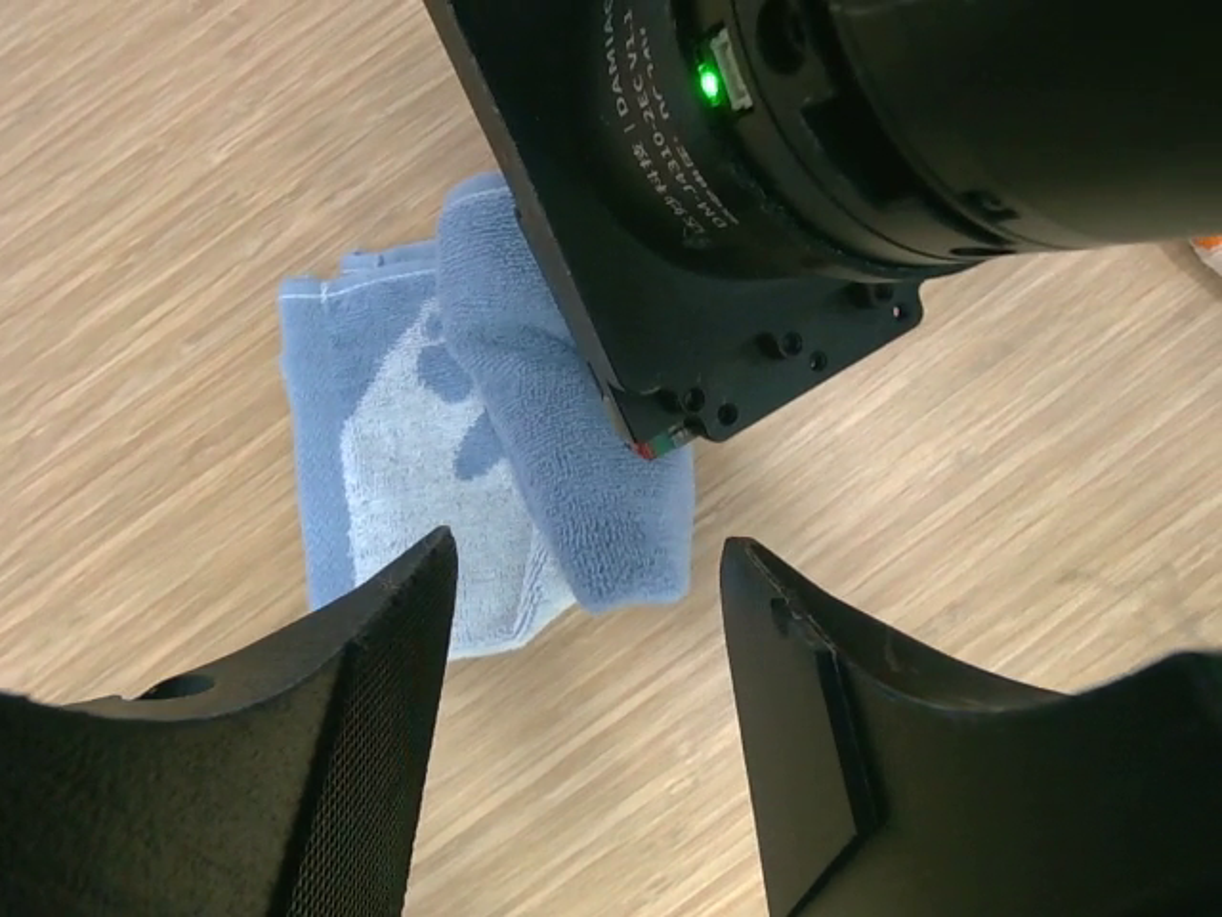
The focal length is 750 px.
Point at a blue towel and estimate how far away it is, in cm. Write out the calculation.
Location: (443, 396)
Edges: (415, 245), (533, 637)
Span in the image = √((533 - 415)² + (637 - 245)²) = 409 px
Actual span ≈ 14.0 cm
Distance = focal length × actual span / span in the image = 750 × 14.0 / 409 = 25.7 cm
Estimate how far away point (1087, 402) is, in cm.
25.4
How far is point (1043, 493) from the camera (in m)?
0.25
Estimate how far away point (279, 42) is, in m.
0.27
